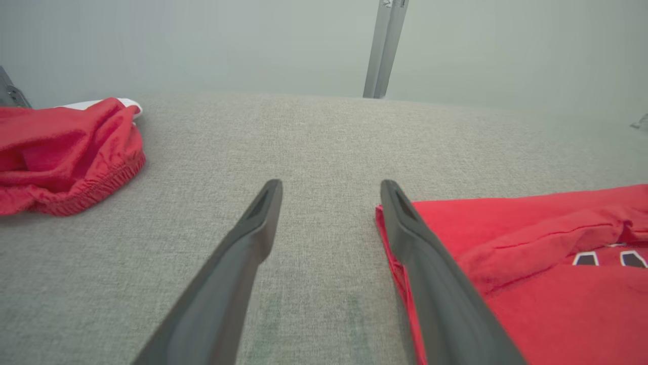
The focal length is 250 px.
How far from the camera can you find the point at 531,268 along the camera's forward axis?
0.538ft

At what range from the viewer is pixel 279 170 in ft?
0.74

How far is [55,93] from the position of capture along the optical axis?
0.56m

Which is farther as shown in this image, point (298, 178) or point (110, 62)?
point (110, 62)

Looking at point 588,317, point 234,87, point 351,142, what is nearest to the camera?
point 588,317

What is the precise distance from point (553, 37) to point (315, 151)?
0.79 meters

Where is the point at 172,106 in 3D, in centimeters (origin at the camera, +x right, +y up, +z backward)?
(-18.2, 8.5, -30.0)

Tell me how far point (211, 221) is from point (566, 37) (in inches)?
36.78

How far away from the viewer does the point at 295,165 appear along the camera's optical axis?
0.762ft

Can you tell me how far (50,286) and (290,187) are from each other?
0.537 feet

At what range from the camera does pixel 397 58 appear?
24.12 inches

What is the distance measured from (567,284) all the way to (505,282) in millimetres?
43

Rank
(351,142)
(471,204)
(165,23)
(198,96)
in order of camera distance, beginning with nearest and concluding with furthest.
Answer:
1. (471,204)
2. (351,142)
3. (198,96)
4. (165,23)

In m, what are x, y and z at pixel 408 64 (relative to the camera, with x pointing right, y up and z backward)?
(0.219, 0.285, -0.625)

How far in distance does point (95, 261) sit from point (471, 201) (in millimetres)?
278

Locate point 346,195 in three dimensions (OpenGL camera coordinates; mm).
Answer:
(20, -17, -208)

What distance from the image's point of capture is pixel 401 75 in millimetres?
647

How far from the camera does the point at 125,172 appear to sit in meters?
0.19

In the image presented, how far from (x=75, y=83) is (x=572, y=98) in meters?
1.40

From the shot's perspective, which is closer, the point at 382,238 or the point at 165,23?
the point at 382,238

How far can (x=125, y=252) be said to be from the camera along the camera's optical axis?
0.523ft

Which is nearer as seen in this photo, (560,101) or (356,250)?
(356,250)

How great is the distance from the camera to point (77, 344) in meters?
0.12
